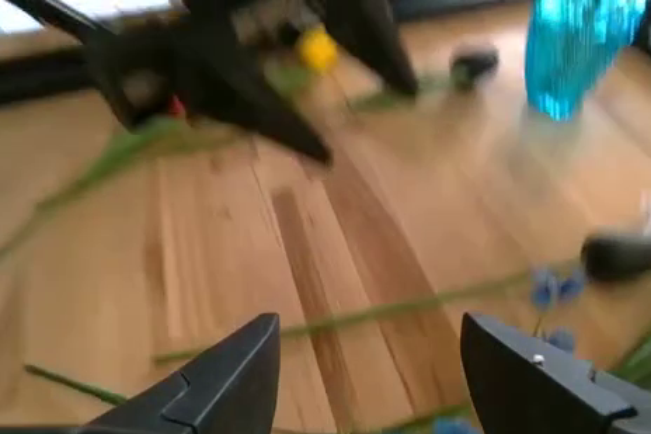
Nudging the blue vase sideways with fingers on its left side in the camera's view: toward the gripper or away from the gripper?
Away from the gripper

A stop to keep the blue vase from being dragged toward the gripper should go on which side of the blue vase, right or left, in the camera's view?
Left

